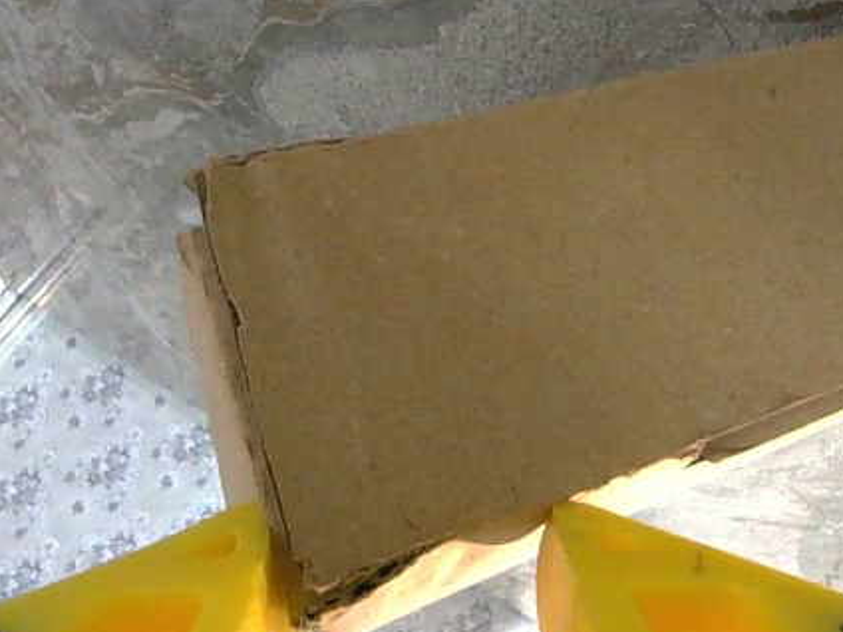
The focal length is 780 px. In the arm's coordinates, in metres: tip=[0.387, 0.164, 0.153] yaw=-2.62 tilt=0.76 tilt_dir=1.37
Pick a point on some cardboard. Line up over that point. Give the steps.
Cardboard: at (611, 289)
Going straight down, the gripper lands at: (421, 543)
Gap right in the image: about 0.006 m
Gap up in the image: about 0.015 m
Image right, in the arm's axes = (cos(yaw), sin(yaw)) = (cos(-2.62), sin(-2.62)) = (-0.867, -0.498)
Image up, in the arm's axes = (-sin(yaw), cos(yaw)) = (0.498, -0.867)
Move = gap right * image right + gap up * image up = 0.006 * (-0.867, -0.498) + 0.015 * (0.498, -0.867) = (0.002, -0.016) m
Goal = tip + move = (0.387, 0.164) + (0.002, -0.016) = (0.389, 0.148) m
Distance to move = sqrt(0.002^2 + (-0.016)^2) = 0.016 m
Lined up before moving (within 0.02 m)? 0.016 < 0.02, so yes
